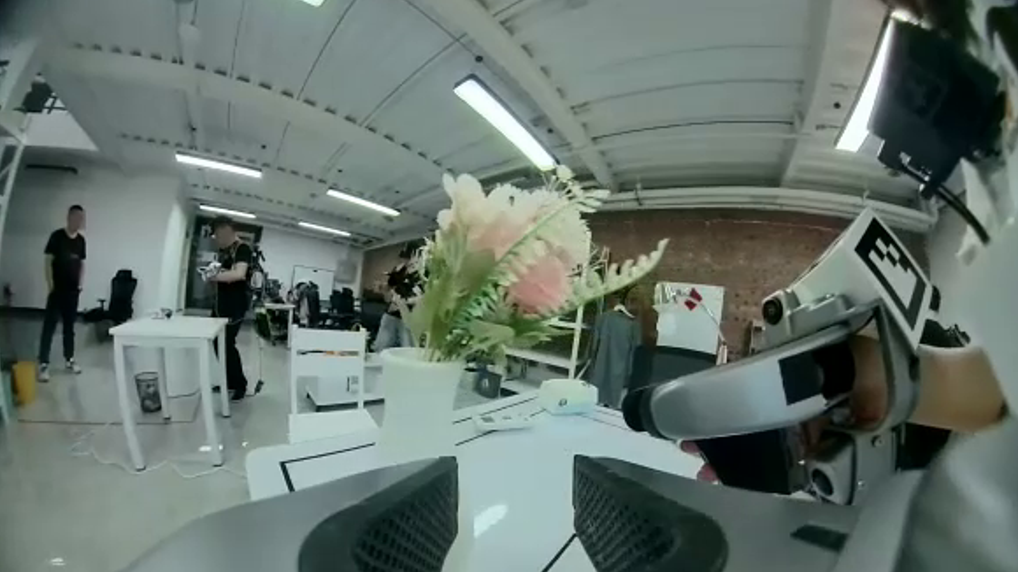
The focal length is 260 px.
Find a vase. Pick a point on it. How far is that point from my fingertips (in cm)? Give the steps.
Where the fingertips would meet: pixel (531, 447), depth: about 11.0 cm
Vase: pixel (422, 386), depth: about 15.2 cm
Ahead = object depth - fingertip depth = 15.2 - 11.0 = 4.2 cm
Right of the fingertips: about -6.3 cm
Down from the fingertips: about -1.7 cm
Total distance = sqrt(ahead^2 + right^2 + down^2) = sqrt(4.2^2 + (-6.3)^2 + (-1.7)^2) = 7.8 cm
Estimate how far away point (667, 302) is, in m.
2.197
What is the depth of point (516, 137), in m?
1.930
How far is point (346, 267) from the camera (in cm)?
511.9
